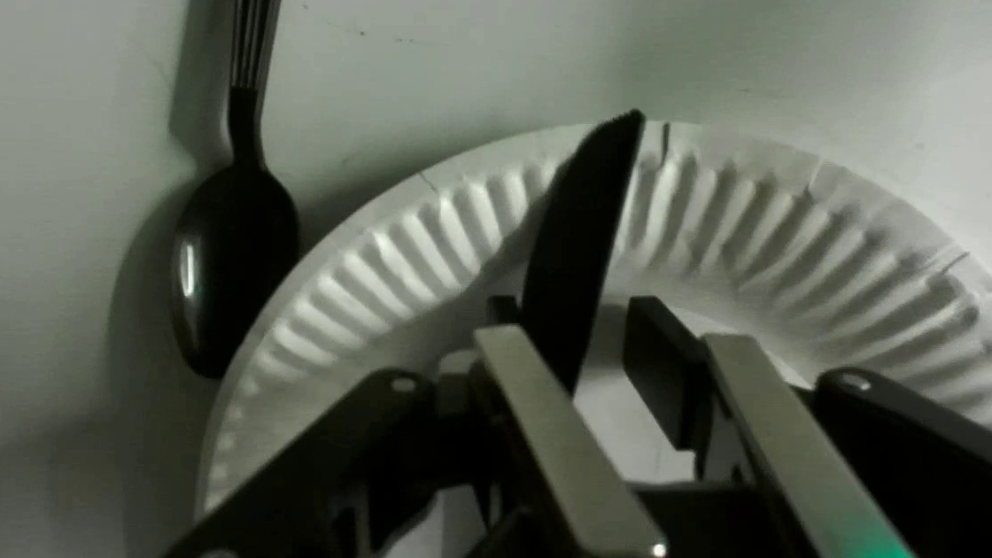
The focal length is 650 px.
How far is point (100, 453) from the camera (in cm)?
20.3
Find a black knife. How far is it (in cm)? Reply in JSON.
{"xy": [574, 254], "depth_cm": 15.5}
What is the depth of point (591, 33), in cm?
17.0
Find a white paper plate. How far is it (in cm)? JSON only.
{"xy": [845, 254], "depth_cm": 14.6}
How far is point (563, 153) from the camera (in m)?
0.151
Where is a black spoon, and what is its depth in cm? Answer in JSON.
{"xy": [237, 262], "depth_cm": 17.8}
